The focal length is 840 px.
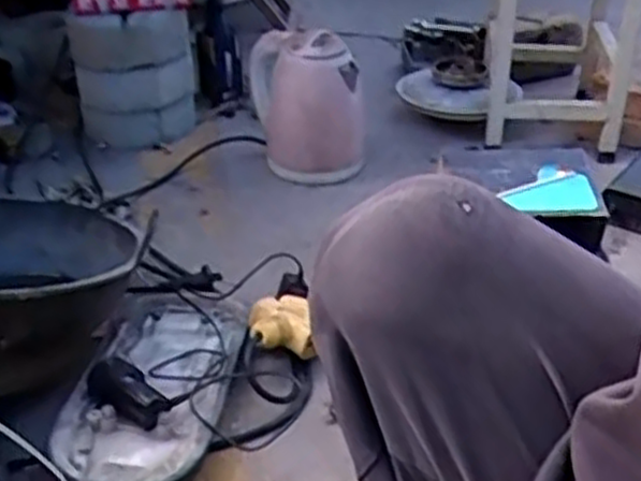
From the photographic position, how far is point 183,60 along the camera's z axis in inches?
59.05

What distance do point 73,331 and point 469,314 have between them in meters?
0.564

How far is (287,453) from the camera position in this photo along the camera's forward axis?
32.51 inches

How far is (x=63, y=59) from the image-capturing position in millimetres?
1717

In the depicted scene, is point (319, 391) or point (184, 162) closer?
point (319, 391)

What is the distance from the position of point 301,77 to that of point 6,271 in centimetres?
51.9

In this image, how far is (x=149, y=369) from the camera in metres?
0.899

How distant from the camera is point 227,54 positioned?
162.2cm

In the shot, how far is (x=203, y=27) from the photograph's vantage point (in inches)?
63.00

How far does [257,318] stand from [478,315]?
569 mm

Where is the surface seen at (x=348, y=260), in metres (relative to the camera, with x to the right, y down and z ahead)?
(0.013, 0.009, 0.401)

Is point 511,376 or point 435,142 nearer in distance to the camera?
point 511,376

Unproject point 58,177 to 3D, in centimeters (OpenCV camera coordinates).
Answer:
(-41.3, -9.9, 130.4)

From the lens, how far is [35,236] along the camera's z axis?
1052mm

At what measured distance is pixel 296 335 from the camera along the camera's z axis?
3.040ft

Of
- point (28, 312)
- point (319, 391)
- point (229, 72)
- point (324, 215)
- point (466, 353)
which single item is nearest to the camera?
point (466, 353)

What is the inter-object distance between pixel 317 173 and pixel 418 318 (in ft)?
3.059

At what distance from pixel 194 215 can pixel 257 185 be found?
0.424ft

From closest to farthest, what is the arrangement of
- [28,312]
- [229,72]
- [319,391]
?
[28,312] < [319,391] < [229,72]

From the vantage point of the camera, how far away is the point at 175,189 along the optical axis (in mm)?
1318

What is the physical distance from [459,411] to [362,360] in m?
0.050

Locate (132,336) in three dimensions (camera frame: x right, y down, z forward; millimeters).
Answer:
(-213, 109, 943)
